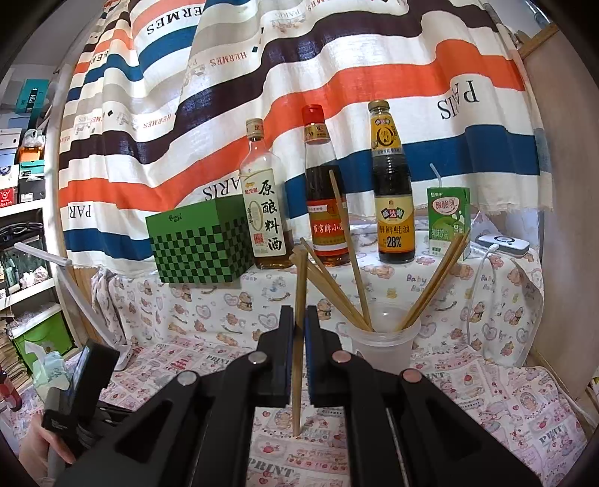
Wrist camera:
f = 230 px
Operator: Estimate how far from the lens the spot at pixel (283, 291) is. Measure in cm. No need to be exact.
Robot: about 35 centimeters
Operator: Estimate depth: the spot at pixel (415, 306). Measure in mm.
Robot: about 222 millimeters
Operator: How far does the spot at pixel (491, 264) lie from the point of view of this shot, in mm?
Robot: about 256 millimeters
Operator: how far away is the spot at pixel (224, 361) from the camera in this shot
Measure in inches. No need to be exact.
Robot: about 14 inches
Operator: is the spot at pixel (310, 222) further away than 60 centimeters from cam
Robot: no
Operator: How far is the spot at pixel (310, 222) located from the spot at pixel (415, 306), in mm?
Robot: about 203 millimeters
